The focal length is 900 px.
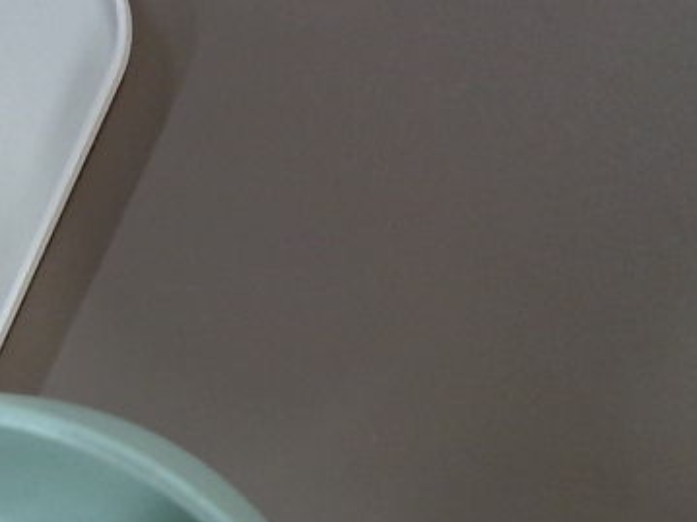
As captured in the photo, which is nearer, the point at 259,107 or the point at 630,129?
the point at 630,129

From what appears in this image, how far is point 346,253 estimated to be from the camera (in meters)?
0.290

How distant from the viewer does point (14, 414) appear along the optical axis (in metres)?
0.175

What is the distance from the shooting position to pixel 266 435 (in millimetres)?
298

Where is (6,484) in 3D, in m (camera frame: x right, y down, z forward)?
(-0.075, 0.049, 0.192)

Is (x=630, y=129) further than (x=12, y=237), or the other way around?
(x=12, y=237)

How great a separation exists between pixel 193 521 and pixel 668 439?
0.496ft

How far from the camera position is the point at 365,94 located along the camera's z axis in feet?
0.944

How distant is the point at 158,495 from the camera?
0.634 feet

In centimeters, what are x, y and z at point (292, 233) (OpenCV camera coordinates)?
(-1.9, -0.9, 29.4)

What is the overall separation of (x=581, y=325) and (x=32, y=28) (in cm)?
20.8

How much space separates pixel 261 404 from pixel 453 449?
0.212ft

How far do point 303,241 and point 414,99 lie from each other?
0.057 metres

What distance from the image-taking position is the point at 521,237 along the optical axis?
0.279 meters

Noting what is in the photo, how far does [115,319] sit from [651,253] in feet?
0.575

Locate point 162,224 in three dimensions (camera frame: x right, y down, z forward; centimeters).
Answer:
(-6.4, -1.3, 30.3)

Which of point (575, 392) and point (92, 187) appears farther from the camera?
point (92, 187)

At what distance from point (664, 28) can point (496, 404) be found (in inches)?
4.79

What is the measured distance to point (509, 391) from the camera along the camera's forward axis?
0.281 meters

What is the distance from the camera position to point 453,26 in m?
0.282

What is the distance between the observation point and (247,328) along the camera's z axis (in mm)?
298
